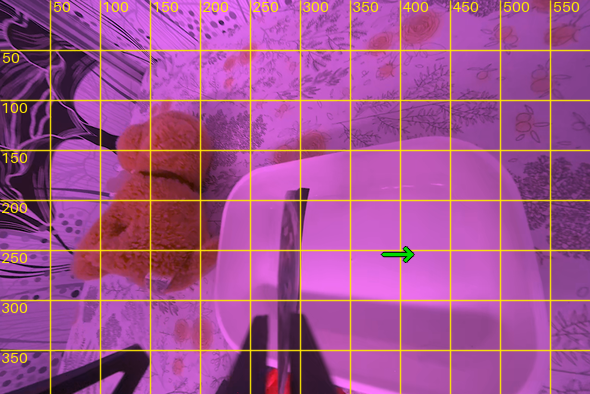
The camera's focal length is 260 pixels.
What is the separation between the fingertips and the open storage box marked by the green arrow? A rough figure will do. about 7 inches
